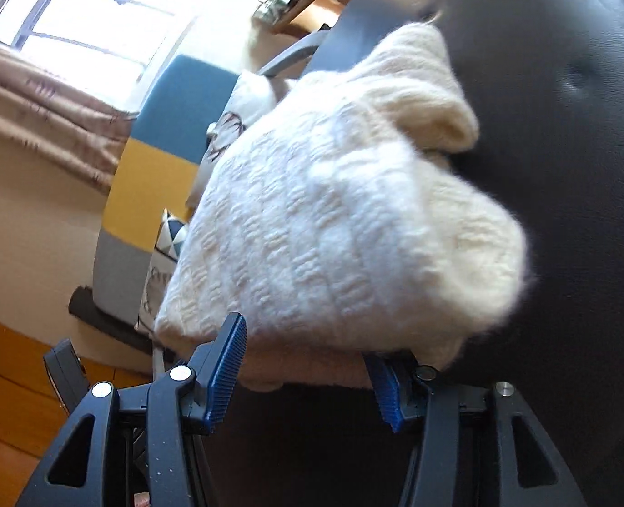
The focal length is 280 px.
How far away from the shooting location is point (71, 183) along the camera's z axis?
0.961 meters

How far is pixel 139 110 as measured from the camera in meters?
0.982

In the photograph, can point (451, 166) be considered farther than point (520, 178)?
Yes

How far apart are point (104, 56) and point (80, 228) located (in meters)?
0.918

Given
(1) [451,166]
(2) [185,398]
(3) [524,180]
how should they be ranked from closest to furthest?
1. (2) [185,398]
2. (3) [524,180]
3. (1) [451,166]

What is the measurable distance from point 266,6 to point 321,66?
41.23 inches

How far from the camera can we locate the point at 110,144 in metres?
0.915

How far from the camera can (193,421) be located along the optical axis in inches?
2.51

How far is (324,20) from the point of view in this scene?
1.048 m

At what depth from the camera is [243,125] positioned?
0.845 meters

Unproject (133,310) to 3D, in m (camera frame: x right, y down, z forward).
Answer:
(-0.779, 0.258, 1.024)

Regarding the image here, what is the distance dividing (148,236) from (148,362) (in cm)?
87.8

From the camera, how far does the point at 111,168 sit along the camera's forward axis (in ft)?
3.172

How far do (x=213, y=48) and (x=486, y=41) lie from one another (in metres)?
1.394

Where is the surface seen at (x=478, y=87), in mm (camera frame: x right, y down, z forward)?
(110, -106, 132)

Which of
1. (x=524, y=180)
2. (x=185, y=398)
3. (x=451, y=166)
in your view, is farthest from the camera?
(x=451, y=166)

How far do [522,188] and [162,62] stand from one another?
1490 millimetres

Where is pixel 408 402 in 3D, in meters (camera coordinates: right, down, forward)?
(0.029, 0.045, 0.071)

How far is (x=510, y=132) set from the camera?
0.369 ft

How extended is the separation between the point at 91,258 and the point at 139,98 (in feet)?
2.754

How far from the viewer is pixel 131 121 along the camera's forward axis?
0.917m

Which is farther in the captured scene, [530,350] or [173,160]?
[173,160]

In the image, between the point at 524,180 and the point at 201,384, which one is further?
the point at 524,180
